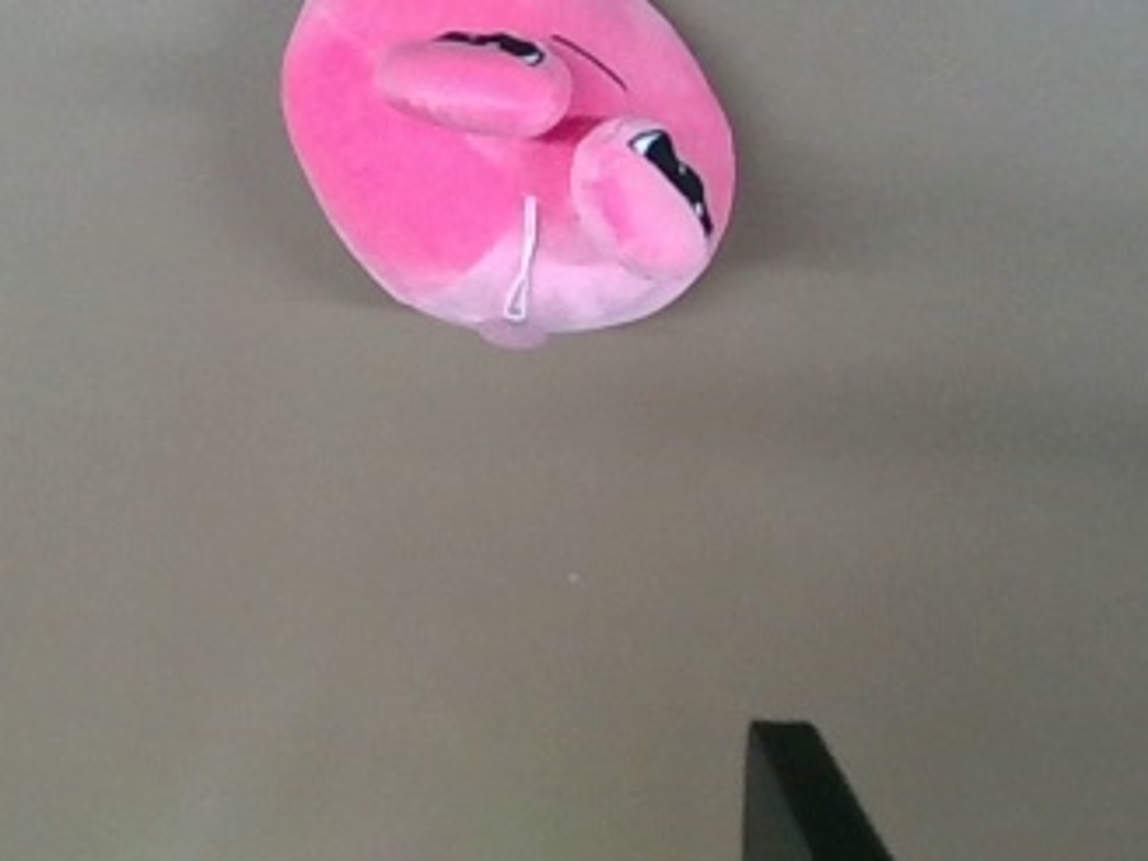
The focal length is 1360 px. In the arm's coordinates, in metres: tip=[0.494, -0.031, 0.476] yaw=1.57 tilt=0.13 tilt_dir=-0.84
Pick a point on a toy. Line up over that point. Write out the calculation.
Toy: pixel (512, 141)
Going straight down, the gripper lands at: (495, 303)
Gap right in the image ≈ 0.008 m
Gap up in the image ≈ 0.061 m
Image right, in the arm's axes = (cos(yaw), sin(yaw)) = (cos(1.57), sin(1.57)) = (0.001, 1.000)
Image up, in the arm's axes = (-sin(yaw), cos(yaw)) = (-1.000, 0.001)
Move = gap right × image right + gap up × image up = 0.008 × (0.001, 1.000) + 0.061 × (-1.000, 0.001) = (-0.061, 0.008) m
New position = tip + move = (0.494, -0.031) + (-0.061, 0.008) = (0.433, -0.023) m
Length of the move = √((-0.061)² + 0.008²) = 0.062 m
Lined up to begin with (within 0.02 m)? 0.062 ≥ 0.02, so no
